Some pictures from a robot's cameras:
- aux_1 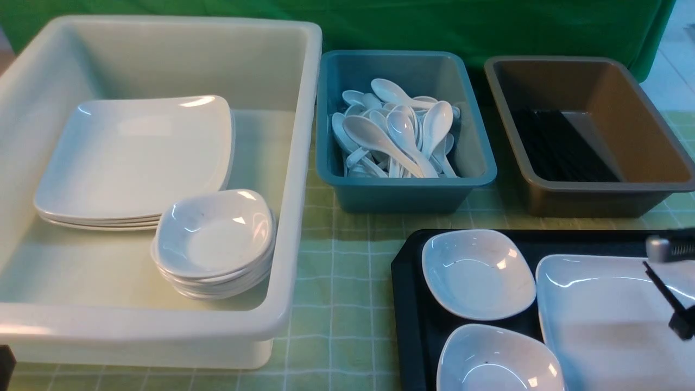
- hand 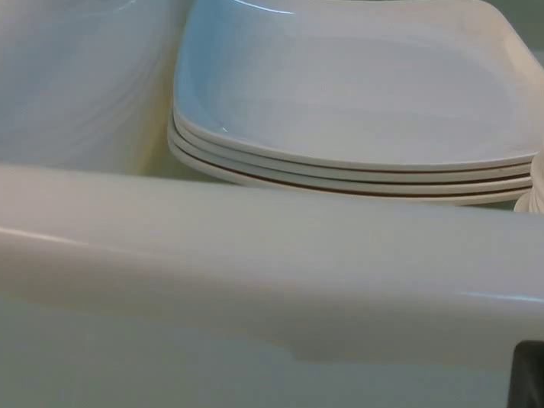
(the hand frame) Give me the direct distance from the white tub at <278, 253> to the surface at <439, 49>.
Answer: Roughly 39.7 centimetres
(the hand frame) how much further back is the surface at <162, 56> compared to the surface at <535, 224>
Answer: Roughly 30.1 centimetres
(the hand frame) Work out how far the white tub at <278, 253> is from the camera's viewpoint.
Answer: Roughly 12.7 centimetres
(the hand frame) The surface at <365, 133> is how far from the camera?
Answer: Roughly 40.5 centimetres
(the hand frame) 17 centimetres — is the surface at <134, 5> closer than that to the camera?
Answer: No
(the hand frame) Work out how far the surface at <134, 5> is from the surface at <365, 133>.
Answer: Roughly 14.7 centimetres
